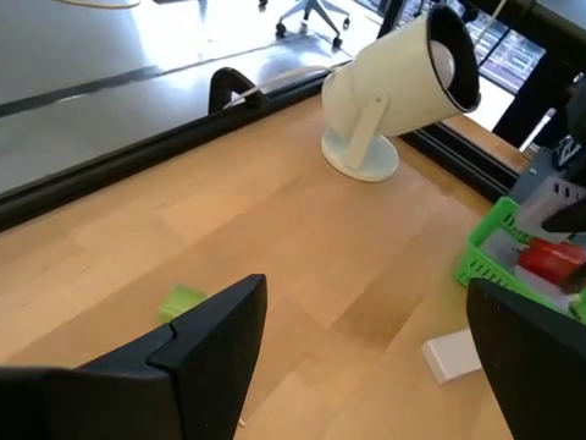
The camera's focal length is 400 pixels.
> Where along the depth axis is the spot at pixel x=492, y=307, counting from the camera? Measure in mm. A rough figure will do. Number only.
87
> Where along the depth axis is the spot at pixel x=393, y=413, counting from the camera? Measure in mm. A rough figure will do. Number only.
301
> Where along the depth axis is the spot at pixel x=14, y=144, counting from the camera? Measure in mm. A rough figure will do. Number only.
1511
> Where along the depth axis is the spot at pixel x=521, y=220, counting from the camera? Measure in mm. A rough figure will do. Number only.
371
